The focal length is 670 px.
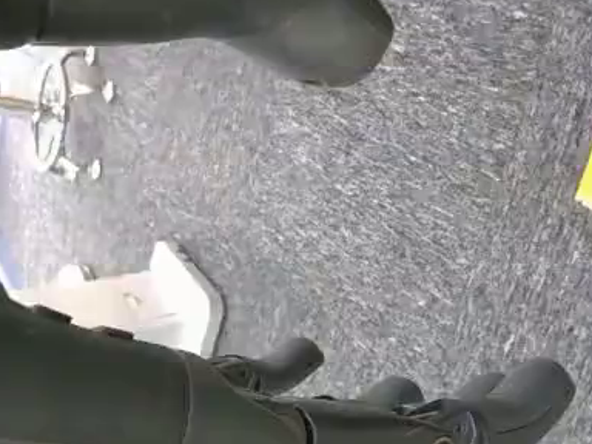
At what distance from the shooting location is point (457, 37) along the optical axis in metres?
0.785

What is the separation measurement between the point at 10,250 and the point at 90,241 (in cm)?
81.5

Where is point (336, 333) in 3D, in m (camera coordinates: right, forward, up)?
(0.061, 0.958, -0.160)

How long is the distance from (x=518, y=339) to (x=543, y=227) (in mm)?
124

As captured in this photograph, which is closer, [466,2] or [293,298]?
[466,2]

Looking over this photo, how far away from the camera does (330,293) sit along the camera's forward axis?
0.977m

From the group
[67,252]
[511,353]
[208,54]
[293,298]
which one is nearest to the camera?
[511,353]

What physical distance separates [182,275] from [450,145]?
2.280 feet

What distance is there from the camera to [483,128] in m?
0.746

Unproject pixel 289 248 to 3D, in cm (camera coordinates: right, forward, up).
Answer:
(-0.7, 107.1, -4.3)

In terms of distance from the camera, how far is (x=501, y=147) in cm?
72.2

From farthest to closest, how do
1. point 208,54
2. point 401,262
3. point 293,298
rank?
point 208,54 > point 293,298 > point 401,262

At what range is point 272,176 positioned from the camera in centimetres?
112.1

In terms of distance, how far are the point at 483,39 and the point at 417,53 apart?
0.364 ft

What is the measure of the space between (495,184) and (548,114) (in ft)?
0.324

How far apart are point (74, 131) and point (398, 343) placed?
54.81 inches

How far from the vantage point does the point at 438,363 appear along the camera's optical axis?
78.8cm

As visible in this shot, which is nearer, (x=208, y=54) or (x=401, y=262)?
(x=401, y=262)

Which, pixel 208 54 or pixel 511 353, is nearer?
pixel 511 353

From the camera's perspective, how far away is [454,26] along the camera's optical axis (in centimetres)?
78.9

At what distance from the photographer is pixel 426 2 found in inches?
32.71

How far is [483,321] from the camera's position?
0.732 metres

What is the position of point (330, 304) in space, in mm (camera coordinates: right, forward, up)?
(53, 975, -120)
